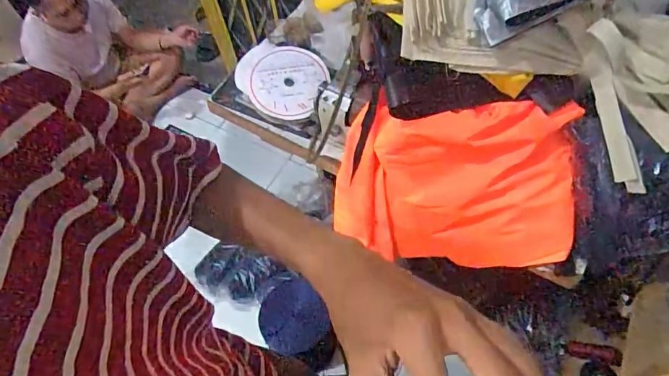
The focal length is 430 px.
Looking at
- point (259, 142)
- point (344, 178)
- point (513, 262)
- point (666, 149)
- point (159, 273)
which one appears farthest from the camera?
point (259, 142)

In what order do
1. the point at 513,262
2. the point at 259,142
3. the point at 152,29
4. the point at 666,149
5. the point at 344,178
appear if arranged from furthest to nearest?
the point at 152,29, the point at 259,142, the point at 344,178, the point at 513,262, the point at 666,149

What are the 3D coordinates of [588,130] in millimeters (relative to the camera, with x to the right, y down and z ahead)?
(429, -97, 721)

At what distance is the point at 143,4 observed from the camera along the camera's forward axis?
5.560 feet

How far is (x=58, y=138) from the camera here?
10.01 inches

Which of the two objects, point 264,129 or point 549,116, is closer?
point 549,116

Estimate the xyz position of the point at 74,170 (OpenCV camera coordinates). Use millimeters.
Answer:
(-159, -11, 262)

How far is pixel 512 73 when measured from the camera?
694mm

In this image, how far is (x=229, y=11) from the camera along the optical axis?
65.09 inches

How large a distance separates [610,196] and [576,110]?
0.521ft

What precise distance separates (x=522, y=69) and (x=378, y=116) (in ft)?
0.837

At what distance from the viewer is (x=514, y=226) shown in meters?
0.818

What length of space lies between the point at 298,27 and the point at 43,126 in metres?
0.984

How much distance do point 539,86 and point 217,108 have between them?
29.54 inches

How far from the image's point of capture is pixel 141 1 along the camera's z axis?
1683 mm

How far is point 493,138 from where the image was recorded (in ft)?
2.412

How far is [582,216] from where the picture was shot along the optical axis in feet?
2.540

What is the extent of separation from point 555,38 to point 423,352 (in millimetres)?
611

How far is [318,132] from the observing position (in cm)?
101.2

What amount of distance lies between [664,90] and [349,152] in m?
0.564

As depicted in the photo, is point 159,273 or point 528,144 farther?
point 528,144

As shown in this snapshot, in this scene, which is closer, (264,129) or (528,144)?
(528,144)

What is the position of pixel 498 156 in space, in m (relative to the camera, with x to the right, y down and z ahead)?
(0.291, -0.056, 0.760)
